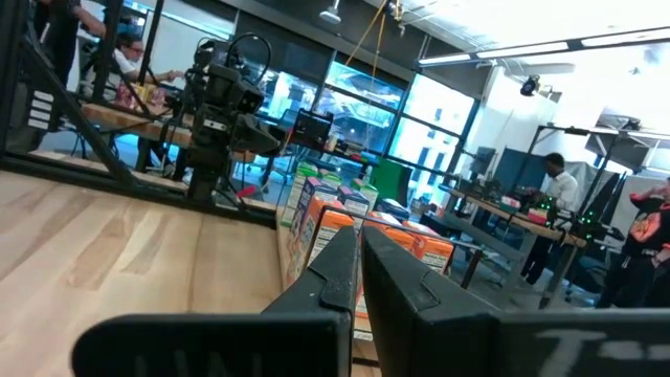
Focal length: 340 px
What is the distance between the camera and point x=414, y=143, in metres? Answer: From the lens, point x=414, y=143 is about 4.73 m away.
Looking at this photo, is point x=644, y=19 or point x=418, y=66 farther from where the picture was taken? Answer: Of point x=644, y=19 and point x=418, y=66, the one farther from the camera is point x=418, y=66.
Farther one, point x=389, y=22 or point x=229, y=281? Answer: Of the two, point x=389, y=22 and point x=229, y=281, the farther is point x=389, y=22.
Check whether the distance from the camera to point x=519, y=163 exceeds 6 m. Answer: no
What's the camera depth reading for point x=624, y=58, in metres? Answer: The image puts point x=624, y=58 at a depth of 3.70 m.
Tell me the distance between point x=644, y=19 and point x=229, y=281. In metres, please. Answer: Measured point to point, point x=644, y=19 and point x=229, y=281 are 4.22 m apart.
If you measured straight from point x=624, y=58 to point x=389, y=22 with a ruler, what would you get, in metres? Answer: The distance from point x=624, y=58 to point x=389, y=22 is 2.64 m.
